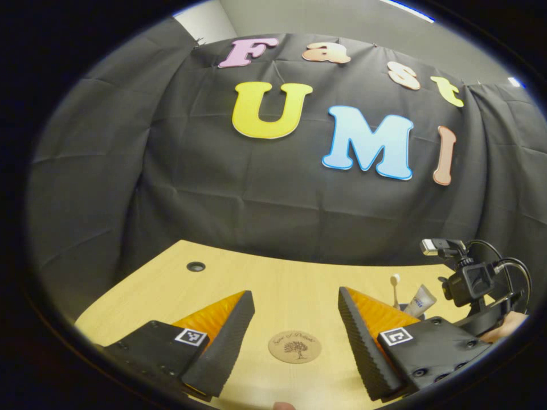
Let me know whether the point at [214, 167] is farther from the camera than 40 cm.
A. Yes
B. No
A
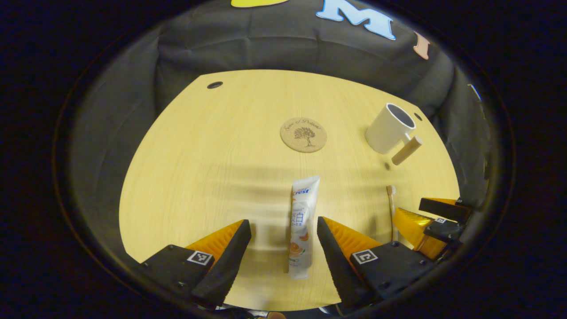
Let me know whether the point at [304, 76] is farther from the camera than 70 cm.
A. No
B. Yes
A
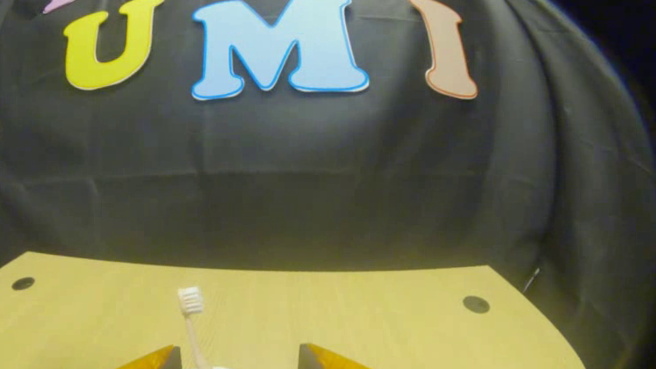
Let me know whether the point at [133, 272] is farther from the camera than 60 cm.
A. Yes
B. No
B
